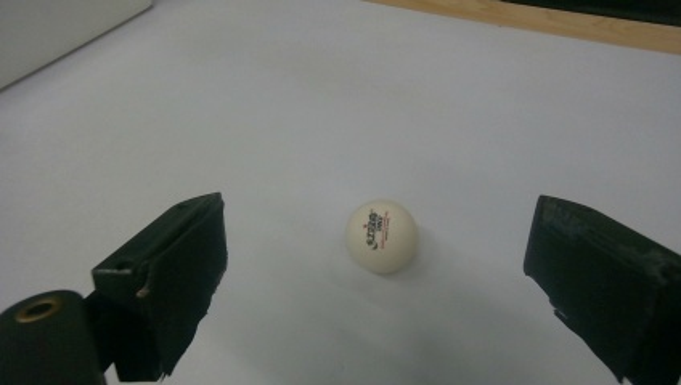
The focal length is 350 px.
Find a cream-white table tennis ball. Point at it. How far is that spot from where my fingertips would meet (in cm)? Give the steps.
Where the fingertips would meet: pixel (367, 212), depth ≈ 11.2 cm
Cream-white table tennis ball: pixel (381, 230), depth ≈ 17.7 cm
Forward = object depth - fingertip depth = 17.7 - 11.2 = 6.5 cm
Right of the fingertips ≈ 1.2 cm
Down from the fingertips ≈ 1.3 cm
Distance = √(forward² + right² + down²) = √(6.5² + 1.2² + 1.3²) = 6.7 cm
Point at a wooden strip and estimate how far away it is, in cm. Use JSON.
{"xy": [651, 36], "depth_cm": 34.8}
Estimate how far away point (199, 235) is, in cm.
7.7
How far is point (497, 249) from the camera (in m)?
0.207
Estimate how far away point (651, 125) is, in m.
0.256
